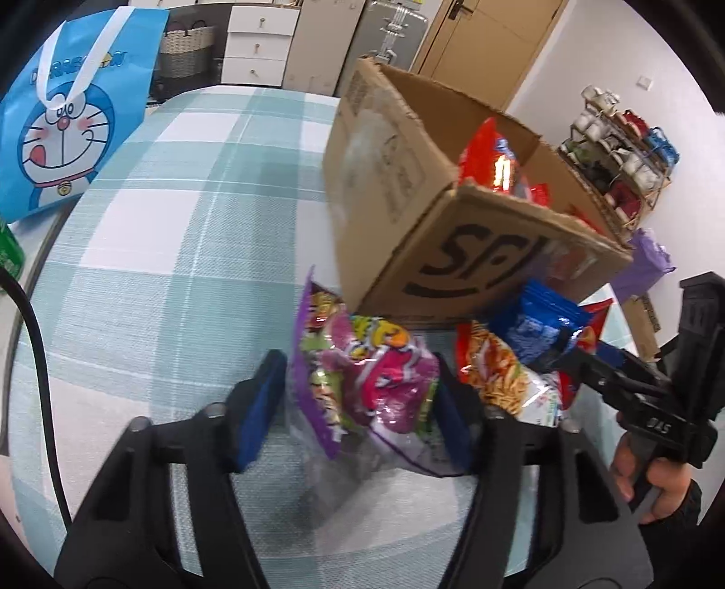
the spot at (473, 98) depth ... 18 centimeters
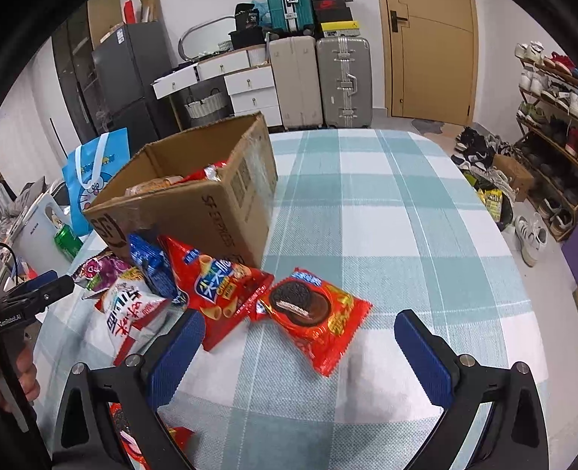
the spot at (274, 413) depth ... 12 centimeters
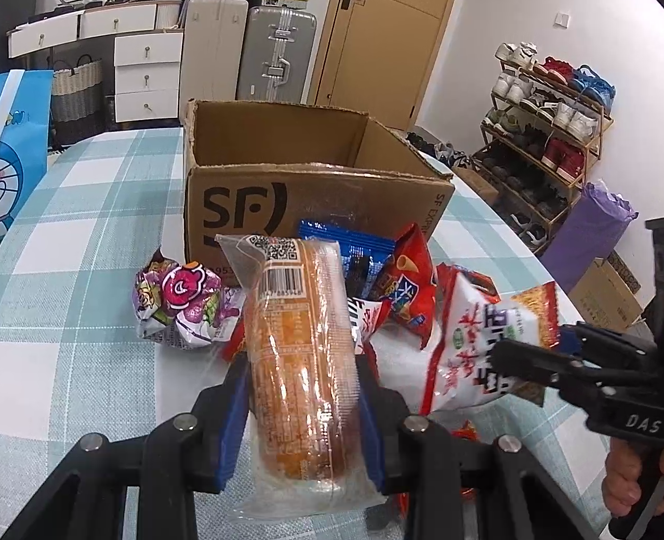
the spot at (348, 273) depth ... 22 centimeters
